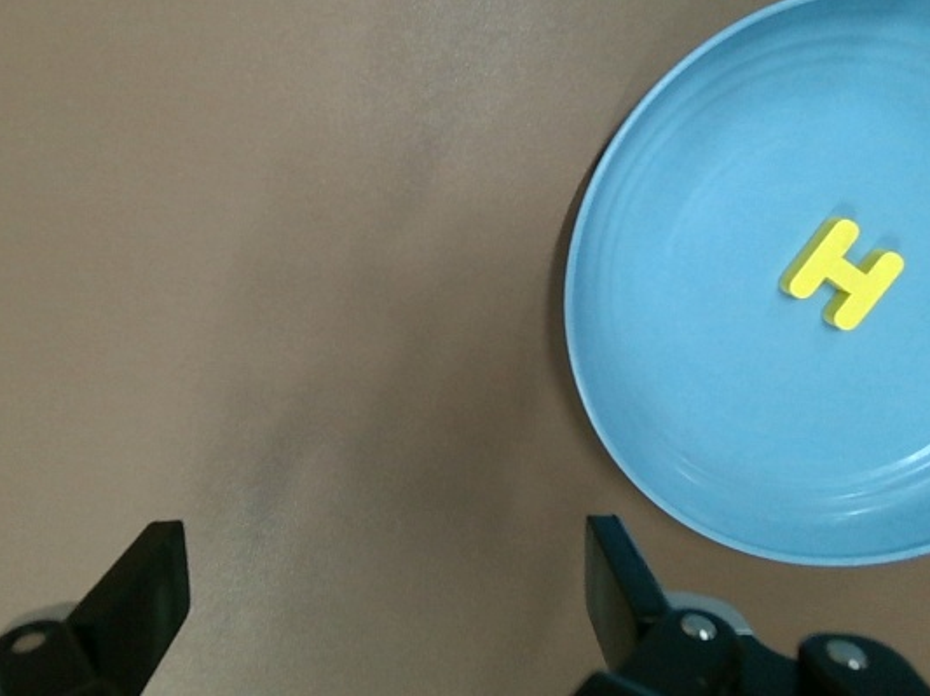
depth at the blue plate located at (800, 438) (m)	0.250
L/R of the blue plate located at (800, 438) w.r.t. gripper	right
